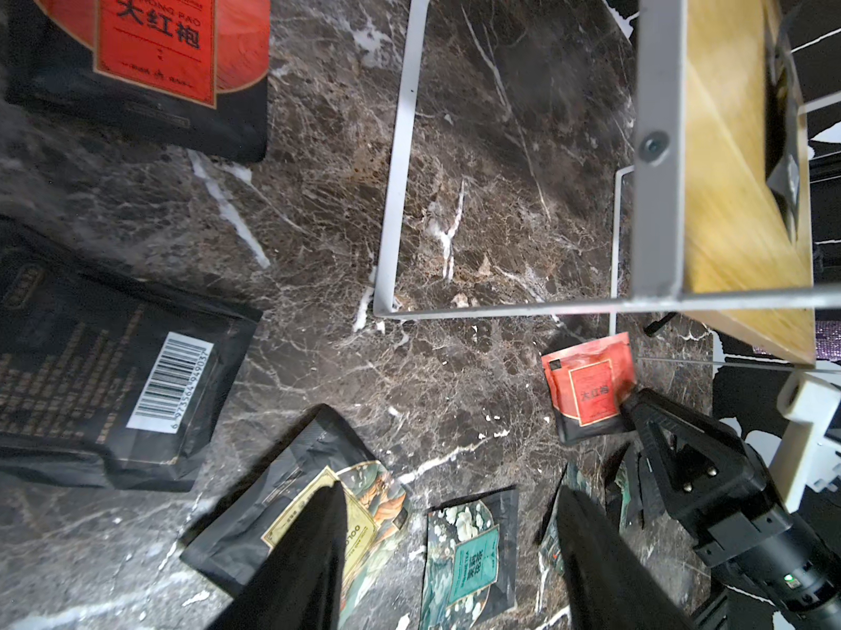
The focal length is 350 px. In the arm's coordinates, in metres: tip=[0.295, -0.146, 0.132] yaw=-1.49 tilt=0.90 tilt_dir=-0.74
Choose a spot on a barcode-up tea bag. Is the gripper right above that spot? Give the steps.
Barcode-up tea bag: at (108, 382)
Spot straight below the gripper: (316, 431)
Error right in the image ≈ -0.076 m
Error up in the image ≈ 0.027 m
Image right, in the arm's axes = (cos(yaw), sin(yaw)) = (cos(-1.49), sin(-1.49)) = (0.081, -0.997)
Image up, in the arm's axes = (-sin(yaw), cos(yaw)) = (0.997, 0.081)
Move = error right × image right + error up × image up = -0.076 × (0.081, -0.997) + 0.027 × (0.997, 0.081) = (0.021, 0.078) m
New position = tip + move = (0.295, -0.146) + (0.021, 0.078) = (0.316, -0.068) m
Length of the move = √(0.021² + 0.078²) = 0.081 m
Lined up (within 0.02 m)? 0.081 ≥ 0.02, so no
